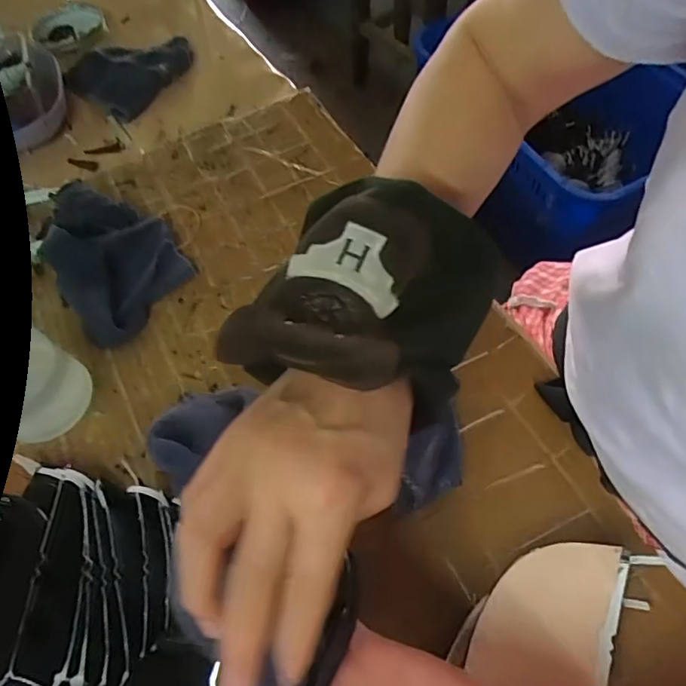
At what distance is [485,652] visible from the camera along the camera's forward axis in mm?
279

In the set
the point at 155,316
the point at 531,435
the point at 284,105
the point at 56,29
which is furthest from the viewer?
the point at 56,29

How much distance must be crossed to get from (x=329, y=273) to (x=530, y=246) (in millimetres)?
979

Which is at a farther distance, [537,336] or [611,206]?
[611,206]

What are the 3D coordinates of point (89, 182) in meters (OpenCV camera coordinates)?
(-0.236, -0.150, 0.500)

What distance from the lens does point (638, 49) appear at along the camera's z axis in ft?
0.784

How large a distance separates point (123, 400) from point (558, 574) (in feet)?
0.991

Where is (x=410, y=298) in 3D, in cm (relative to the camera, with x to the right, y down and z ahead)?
(3.1, -2.0, 24.3)

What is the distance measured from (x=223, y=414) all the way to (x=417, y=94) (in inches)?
8.15

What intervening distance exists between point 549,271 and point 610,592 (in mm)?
317

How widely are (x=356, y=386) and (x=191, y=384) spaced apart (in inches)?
8.70

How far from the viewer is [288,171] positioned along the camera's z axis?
0.482 m

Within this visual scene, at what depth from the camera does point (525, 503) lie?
1.113ft

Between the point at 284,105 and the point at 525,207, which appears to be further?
the point at 525,207

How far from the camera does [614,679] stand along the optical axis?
0.288 metres

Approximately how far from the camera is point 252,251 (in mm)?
438

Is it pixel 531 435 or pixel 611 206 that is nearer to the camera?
pixel 531 435

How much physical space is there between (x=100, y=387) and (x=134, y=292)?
0.078 metres

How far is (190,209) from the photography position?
461mm

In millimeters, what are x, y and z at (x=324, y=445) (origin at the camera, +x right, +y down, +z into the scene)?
(-7, 40, 208)

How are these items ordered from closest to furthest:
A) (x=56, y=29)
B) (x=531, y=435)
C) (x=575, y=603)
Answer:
(x=575, y=603), (x=531, y=435), (x=56, y=29)

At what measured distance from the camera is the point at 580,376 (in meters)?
0.310

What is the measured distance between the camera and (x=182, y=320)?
413 mm
